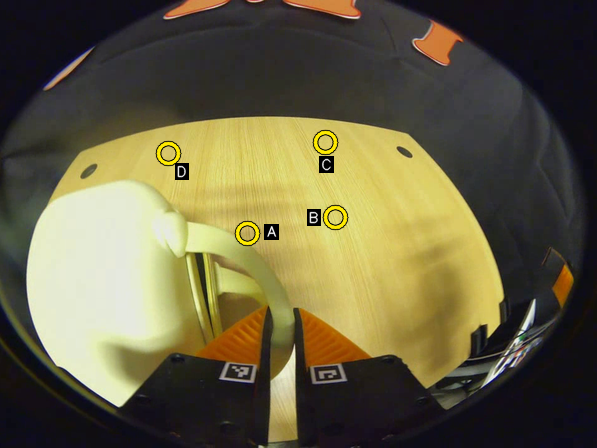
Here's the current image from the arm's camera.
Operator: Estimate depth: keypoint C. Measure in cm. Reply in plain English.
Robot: The camera sees keypoint C at a depth of 46.2 cm.
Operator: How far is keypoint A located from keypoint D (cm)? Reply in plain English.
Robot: Keypoint A and keypoint D are 29.6 cm apart.
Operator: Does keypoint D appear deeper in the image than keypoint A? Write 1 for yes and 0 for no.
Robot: 1
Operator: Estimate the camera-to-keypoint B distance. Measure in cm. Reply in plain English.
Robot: Keypoint B is at a depth of 33.9 cm.
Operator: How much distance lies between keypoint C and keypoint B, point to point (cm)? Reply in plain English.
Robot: In the real scene, keypoint C and keypoint B are separated by 25.1 cm, point to point.
